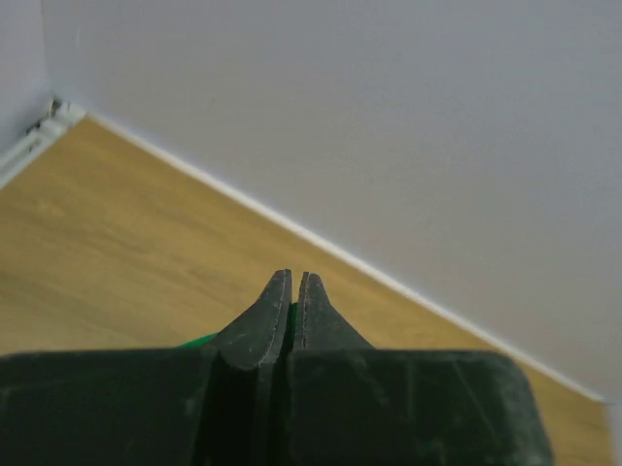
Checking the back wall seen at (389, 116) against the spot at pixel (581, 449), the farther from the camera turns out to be the back wall seen at (389, 116).
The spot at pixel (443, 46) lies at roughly 0.361 m from the camera.
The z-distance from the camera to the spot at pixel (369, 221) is 0.573 m.
